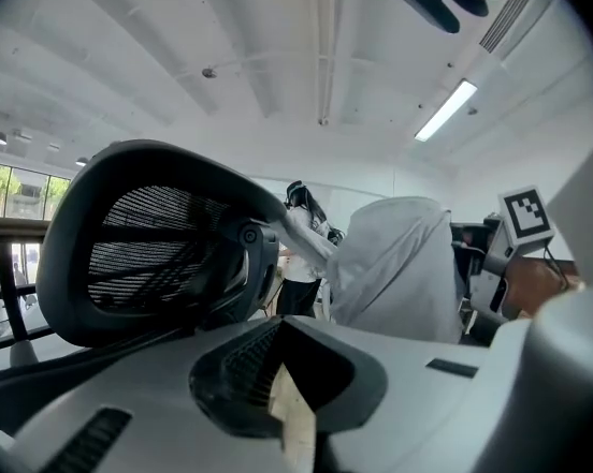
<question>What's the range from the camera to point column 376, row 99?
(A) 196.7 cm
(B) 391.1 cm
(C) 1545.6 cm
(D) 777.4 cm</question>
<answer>A</answer>
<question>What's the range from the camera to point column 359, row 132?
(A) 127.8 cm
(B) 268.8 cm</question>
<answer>B</answer>
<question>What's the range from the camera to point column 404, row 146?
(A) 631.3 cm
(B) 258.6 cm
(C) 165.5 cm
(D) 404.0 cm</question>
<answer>B</answer>
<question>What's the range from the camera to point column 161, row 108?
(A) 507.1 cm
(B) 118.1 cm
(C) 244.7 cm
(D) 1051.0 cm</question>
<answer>C</answer>
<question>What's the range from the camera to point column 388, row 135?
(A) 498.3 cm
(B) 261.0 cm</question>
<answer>B</answer>
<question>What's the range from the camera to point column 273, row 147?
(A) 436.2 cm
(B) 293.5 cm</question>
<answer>B</answer>
